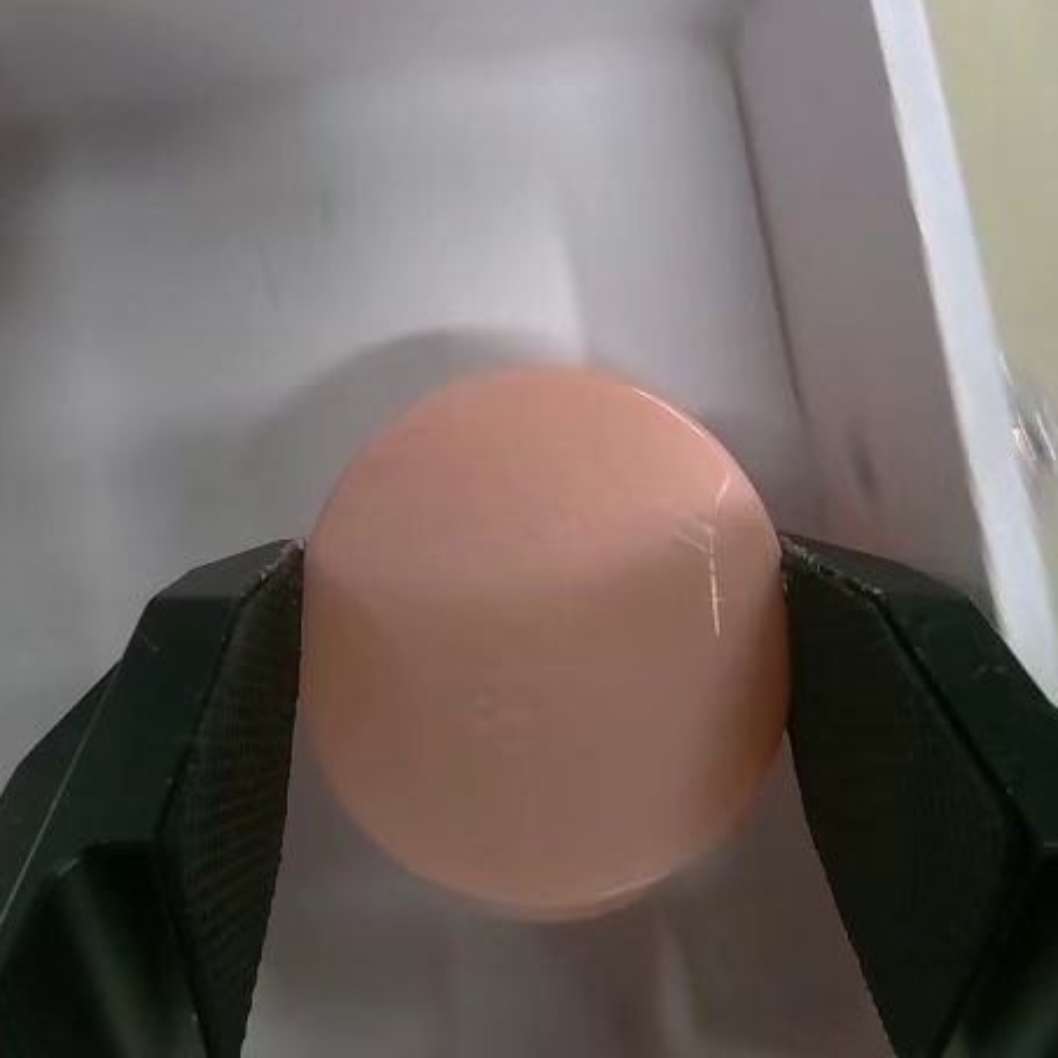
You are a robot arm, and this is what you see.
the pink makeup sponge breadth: 46 mm
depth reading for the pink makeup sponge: 87 mm
